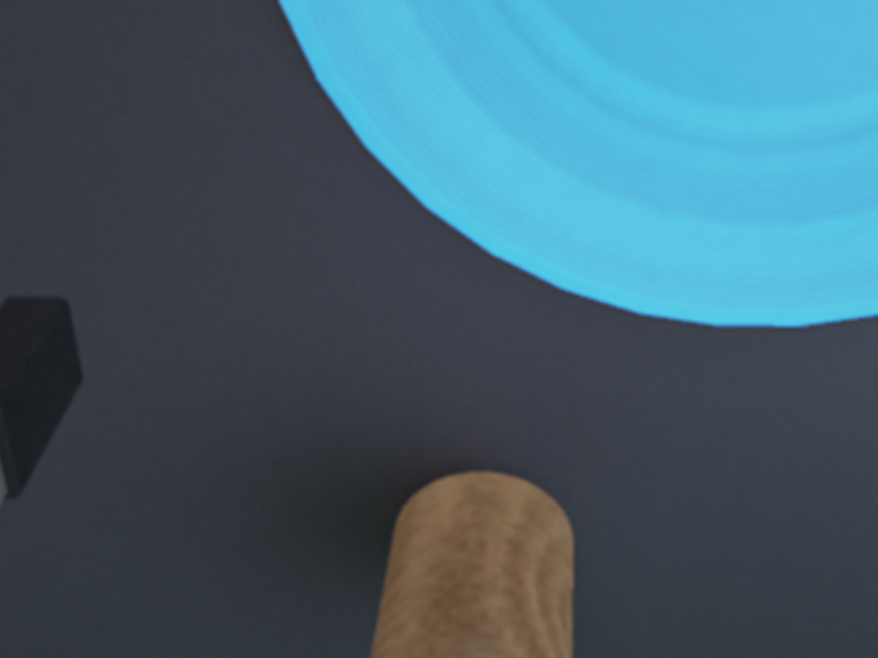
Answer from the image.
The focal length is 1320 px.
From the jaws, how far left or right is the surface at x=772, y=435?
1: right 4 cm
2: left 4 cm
1: right 4 cm
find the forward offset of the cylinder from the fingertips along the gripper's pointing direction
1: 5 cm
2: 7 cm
1: 5 cm
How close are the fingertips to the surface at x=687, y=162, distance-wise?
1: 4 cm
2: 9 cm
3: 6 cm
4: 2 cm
2: 9 cm
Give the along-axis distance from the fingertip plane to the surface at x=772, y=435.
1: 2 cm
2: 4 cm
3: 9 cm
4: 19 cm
3: 9 cm
